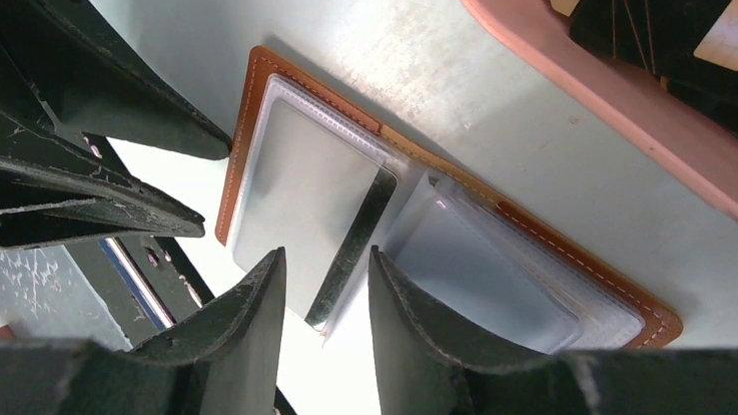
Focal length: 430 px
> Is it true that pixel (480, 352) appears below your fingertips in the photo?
Yes.
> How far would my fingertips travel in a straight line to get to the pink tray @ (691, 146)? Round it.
Close to 10 cm.
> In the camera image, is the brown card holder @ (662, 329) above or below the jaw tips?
The brown card holder @ (662, 329) appears below the jaw tips in the camera image.
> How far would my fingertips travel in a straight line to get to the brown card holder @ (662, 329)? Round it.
Close to 10 cm.
